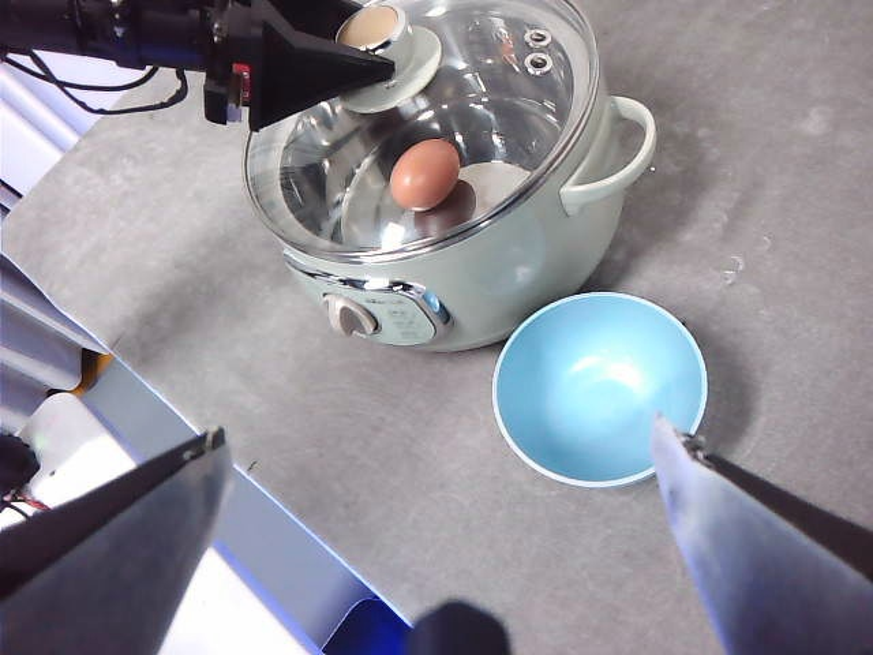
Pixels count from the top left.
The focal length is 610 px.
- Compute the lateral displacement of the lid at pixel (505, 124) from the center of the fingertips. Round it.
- right by 0.05m
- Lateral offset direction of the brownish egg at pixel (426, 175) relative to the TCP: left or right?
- left
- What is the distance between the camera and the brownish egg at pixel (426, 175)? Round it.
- 0.43m
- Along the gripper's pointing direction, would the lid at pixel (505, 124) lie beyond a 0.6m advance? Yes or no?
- no
